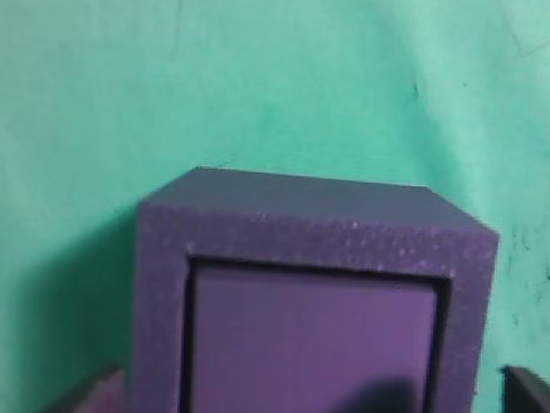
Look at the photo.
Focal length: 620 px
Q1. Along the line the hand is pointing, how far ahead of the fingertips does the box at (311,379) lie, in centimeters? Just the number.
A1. 1.8

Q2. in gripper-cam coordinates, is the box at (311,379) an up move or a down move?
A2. down

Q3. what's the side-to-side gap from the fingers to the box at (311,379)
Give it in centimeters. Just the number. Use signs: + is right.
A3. 0.1

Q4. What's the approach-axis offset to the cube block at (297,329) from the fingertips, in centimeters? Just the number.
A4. 2.2

